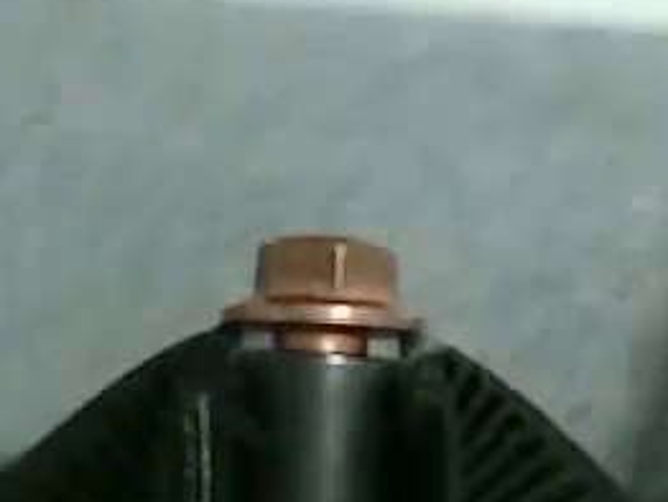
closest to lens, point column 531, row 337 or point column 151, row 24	point column 531, row 337
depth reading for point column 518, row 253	13.2 inches
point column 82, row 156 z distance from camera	15.4 inches
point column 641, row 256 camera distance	13.1 inches
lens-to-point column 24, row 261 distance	13.6 inches
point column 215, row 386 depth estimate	4.4 inches
